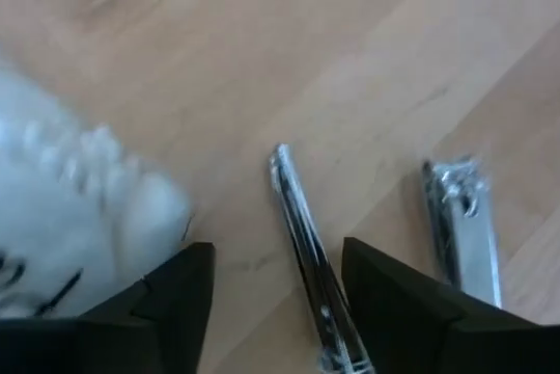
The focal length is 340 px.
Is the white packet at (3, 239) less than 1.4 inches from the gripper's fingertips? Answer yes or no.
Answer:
No.
